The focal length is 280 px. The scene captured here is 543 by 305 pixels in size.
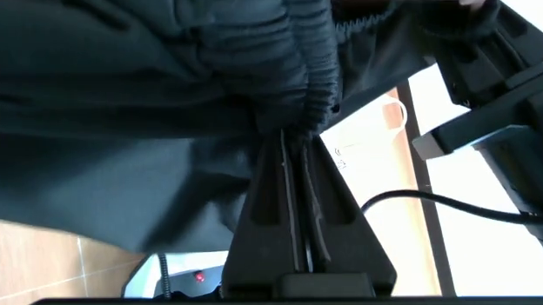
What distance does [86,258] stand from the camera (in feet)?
3.792

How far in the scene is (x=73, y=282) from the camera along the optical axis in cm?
110.9

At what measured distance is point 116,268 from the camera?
118.8 centimetres

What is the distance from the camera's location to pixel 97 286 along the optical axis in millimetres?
1137

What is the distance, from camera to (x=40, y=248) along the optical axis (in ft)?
3.593

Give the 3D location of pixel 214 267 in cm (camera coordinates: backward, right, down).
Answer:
(-96.0, -19.3, 38.7)

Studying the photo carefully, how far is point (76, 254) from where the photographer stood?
1.145m

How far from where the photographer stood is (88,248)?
1168mm

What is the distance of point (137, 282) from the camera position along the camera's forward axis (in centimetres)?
94.1

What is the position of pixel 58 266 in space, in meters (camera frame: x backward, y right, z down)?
(-1.106, -0.838, 0.449)

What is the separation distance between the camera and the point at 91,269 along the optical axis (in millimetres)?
1150
